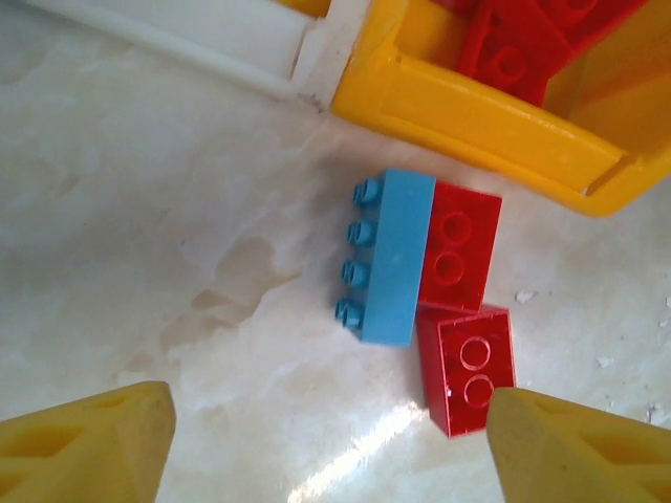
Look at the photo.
The sky-blue studded plastic brick at 396,257 is how far from the camera?
(A) 15 cm (B) 9 cm
Answer: (A)
what's the real distance the orange plastic bin at 482,115 to the glossy red two-by-two plastic brick at 459,246
(A) 5 cm (B) 1 cm (C) 2 cm
Answer: (A)
Depth to the orange plastic bin at 482,115, please.
(A) 14 cm (B) 23 cm
Answer: (A)
Could you tell me how far apart pixel 290,179 and pixel 61,96 really are?
(A) 5 cm (B) 9 cm
Answer: (B)
hey which is further back, the white plastic bin at 210,31 or pixel 345,240
(A) the white plastic bin at 210,31 (B) pixel 345,240
Answer: (B)
depth of the glossy red two-by-two plastic brick at 459,246
(A) 10 cm (B) 16 cm
Answer: (B)
Can you see whether pixel 399,308 or pixel 290,179 is farther from the camera?
(A) pixel 290,179 (B) pixel 399,308
Answer: (A)
